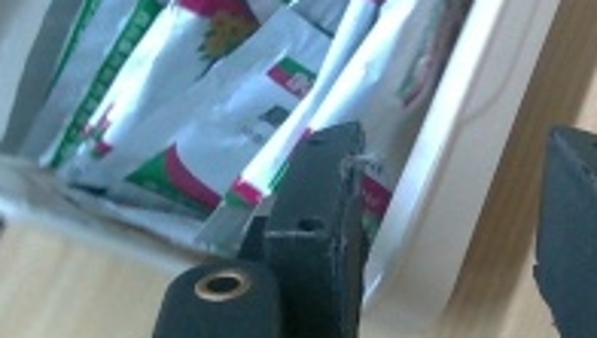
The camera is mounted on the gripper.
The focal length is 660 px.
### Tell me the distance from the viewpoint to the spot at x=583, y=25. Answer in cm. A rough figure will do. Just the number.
17

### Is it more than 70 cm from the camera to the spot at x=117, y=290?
No

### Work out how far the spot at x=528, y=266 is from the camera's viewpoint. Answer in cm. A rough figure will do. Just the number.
16

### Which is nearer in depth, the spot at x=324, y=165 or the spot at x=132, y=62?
spot at x=324, y=165

